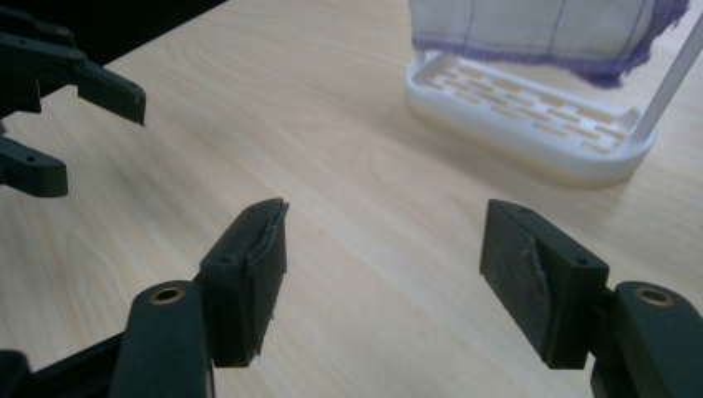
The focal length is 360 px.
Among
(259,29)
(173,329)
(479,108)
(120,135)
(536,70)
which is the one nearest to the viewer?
(173,329)

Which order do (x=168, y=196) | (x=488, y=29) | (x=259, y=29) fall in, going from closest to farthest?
1. (x=488, y=29)
2. (x=168, y=196)
3. (x=259, y=29)

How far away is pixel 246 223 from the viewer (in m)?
0.085

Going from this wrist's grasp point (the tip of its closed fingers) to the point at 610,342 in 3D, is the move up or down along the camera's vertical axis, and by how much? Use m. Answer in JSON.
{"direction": "down", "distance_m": 0.019}

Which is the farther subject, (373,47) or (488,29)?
(373,47)

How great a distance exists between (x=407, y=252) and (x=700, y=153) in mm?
191

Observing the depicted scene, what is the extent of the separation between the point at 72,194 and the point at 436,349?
30.3 centimetres

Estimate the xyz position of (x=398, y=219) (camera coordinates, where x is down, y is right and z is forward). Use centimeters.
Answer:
(1.3, 3.0, 22.4)

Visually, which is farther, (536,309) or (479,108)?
(479,108)

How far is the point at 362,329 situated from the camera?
0.185 meters

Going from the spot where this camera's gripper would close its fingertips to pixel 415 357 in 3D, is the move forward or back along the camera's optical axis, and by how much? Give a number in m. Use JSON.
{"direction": "forward", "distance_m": 0.060}

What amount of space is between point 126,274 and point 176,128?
147 mm

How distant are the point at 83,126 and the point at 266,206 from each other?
361 millimetres

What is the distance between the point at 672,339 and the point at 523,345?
0.418 feet

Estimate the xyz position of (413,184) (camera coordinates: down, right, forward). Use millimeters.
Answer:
(-9, 42, 240)

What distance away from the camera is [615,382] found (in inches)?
2.47

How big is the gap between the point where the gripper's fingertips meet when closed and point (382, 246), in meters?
0.104

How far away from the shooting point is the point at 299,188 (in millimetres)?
254

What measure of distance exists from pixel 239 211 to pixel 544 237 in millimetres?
210

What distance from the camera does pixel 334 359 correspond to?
0.178 metres

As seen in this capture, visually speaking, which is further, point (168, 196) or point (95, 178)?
point (95, 178)

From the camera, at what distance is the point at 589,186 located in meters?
0.213

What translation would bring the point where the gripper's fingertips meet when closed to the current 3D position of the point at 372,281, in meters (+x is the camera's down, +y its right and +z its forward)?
(0.039, 0.003, 0.088)

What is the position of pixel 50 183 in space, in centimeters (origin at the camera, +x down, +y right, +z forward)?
(-0.7, -14.3, 17.0)

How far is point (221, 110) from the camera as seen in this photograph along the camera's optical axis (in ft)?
1.087

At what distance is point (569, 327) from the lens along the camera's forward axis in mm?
71

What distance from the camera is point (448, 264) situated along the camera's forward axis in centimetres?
20.0
